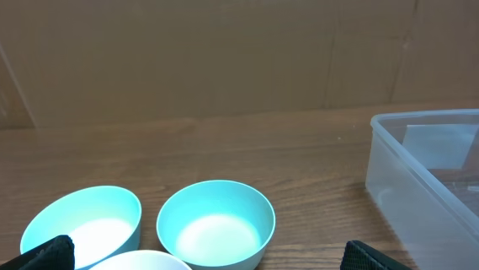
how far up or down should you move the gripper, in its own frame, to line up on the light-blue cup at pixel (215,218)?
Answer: 146 mm down
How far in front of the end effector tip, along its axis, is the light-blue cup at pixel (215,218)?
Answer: 192 mm
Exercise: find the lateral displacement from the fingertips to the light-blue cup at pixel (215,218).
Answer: 6 mm to the right
